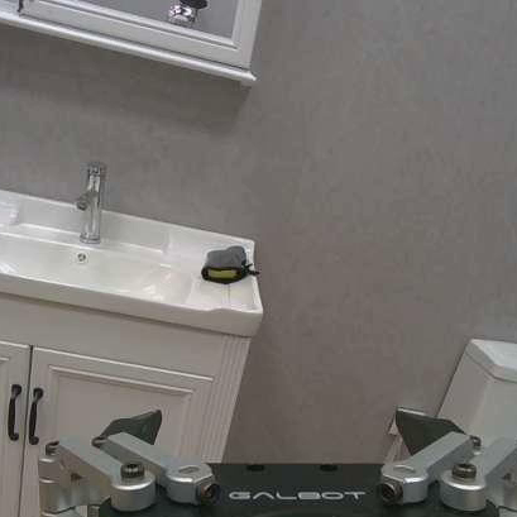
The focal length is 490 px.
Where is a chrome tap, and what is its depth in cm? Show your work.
Pixel: (91, 201)
Opposite edges: (88, 243), (92, 162)
Span in pixels = sqrt((92 - 88)**2 + (243 - 162)**2) = 81 px
Physical span ~ 19.2 cm
Distance = focal length * physical span / span in pixels = 490 * 19.2 / 81 = 116.1 cm
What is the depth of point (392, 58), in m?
1.159
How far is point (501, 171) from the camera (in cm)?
126.1
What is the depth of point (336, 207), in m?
1.274
